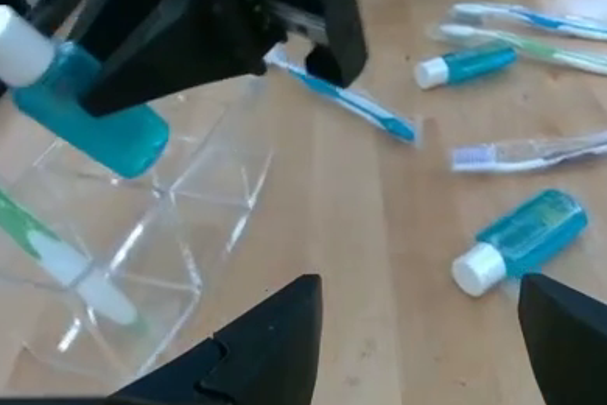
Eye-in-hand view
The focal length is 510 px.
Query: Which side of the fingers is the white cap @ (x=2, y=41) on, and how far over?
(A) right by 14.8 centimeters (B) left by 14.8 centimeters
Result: B
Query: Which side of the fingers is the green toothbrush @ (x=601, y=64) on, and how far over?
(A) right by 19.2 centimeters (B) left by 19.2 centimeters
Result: A
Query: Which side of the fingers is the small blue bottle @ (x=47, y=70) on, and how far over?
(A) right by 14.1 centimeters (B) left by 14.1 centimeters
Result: B
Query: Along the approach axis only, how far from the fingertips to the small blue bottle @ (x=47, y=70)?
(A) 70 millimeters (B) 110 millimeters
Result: B
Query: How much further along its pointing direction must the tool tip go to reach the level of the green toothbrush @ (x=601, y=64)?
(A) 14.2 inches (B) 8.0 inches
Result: A
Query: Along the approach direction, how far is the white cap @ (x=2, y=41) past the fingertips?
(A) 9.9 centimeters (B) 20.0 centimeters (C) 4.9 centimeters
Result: A
